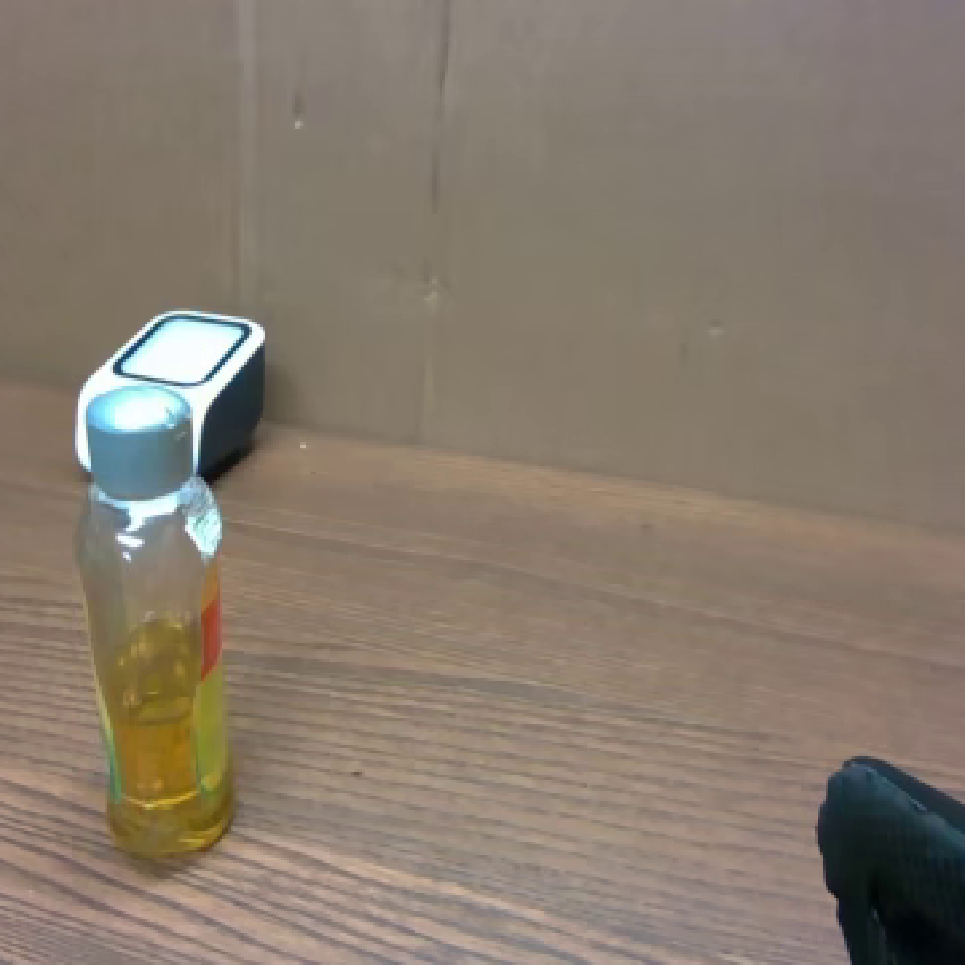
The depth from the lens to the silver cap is 254 mm.
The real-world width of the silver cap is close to 29 mm.
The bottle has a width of 40 mm.
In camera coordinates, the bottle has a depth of 263 mm.
